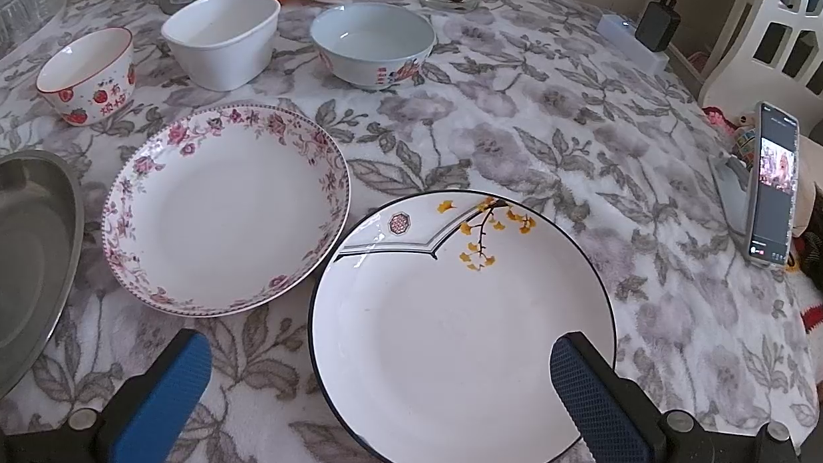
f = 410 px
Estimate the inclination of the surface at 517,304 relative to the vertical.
86 deg
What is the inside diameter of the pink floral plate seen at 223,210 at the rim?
0.169 m
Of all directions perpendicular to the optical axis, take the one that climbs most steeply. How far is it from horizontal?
34 deg
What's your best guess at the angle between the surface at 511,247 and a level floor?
31 deg
